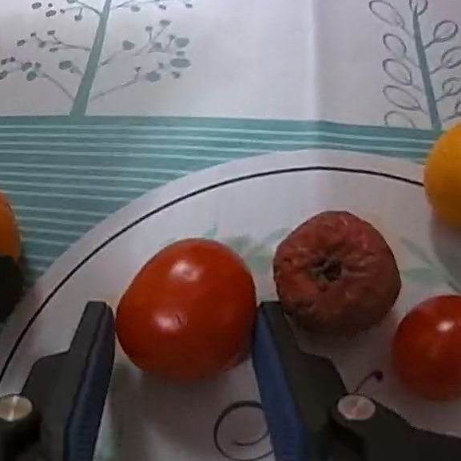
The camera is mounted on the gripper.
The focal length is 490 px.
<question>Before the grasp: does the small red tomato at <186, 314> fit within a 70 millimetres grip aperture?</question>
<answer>Yes.</answer>
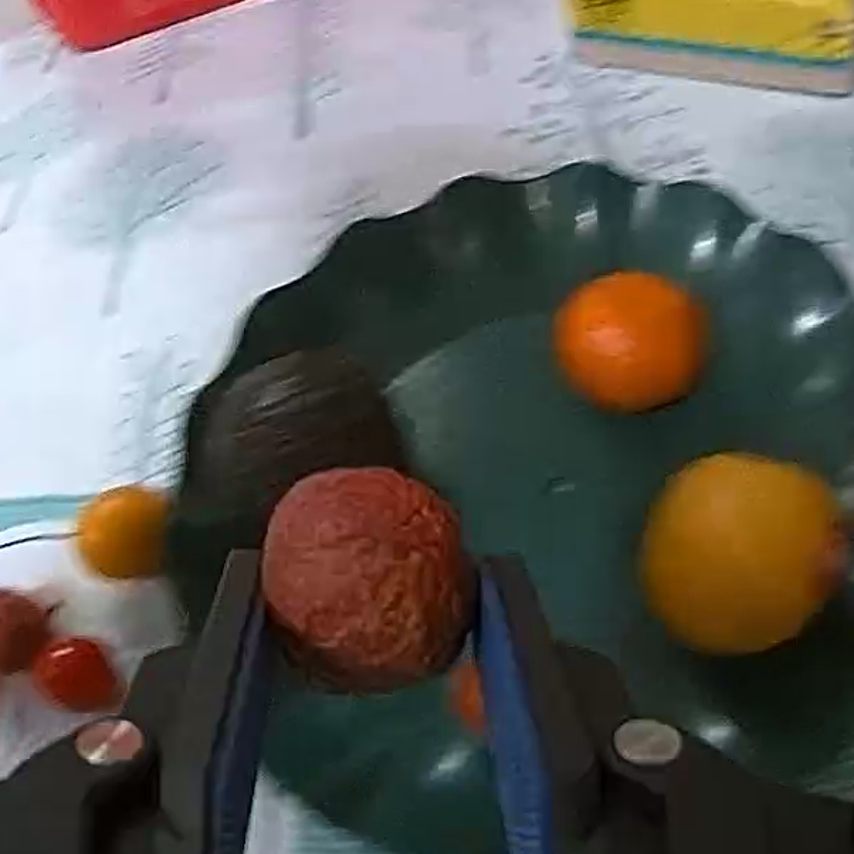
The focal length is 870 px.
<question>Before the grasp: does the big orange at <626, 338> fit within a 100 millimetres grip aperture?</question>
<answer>Yes.</answer>
